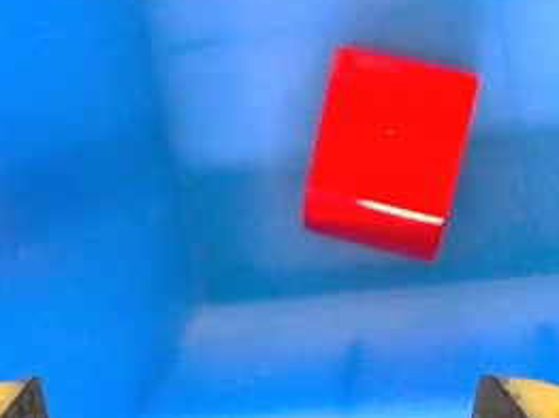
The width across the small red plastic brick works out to 3.2 centimeters.
